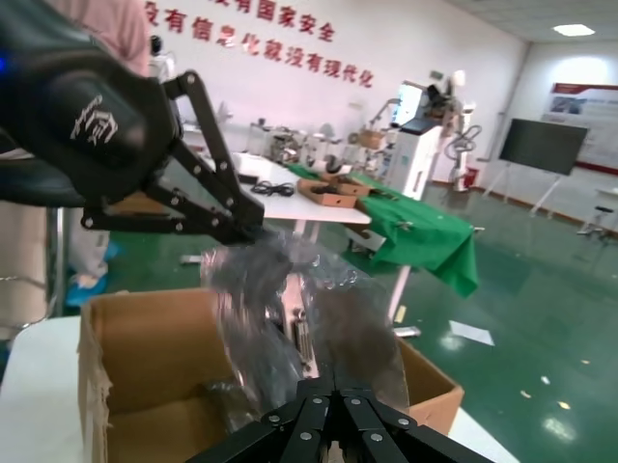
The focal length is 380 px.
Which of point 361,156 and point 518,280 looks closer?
point 518,280

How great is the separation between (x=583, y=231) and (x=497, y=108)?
277.1 centimetres

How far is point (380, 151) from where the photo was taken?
250.85 inches

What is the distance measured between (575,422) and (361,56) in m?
5.86

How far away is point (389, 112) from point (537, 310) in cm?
457.8

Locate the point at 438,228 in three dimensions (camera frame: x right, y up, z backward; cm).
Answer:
(59.9, 2.7, -177.3)

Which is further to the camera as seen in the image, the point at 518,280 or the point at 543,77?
the point at 543,77

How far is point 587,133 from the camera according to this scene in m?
5.92

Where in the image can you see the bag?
[290, 309]

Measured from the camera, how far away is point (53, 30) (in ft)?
0.64

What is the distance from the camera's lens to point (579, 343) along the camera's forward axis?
8.418 feet

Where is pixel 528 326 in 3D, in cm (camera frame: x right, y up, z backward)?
(154.0, -65.6, -265.7)

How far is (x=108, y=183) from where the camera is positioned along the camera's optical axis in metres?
0.22

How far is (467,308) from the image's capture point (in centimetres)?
274.0

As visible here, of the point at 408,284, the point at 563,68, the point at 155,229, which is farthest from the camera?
the point at 563,68

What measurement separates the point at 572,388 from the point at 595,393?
0.445 feet

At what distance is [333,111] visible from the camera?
20.801ft

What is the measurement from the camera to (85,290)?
188.9 cm
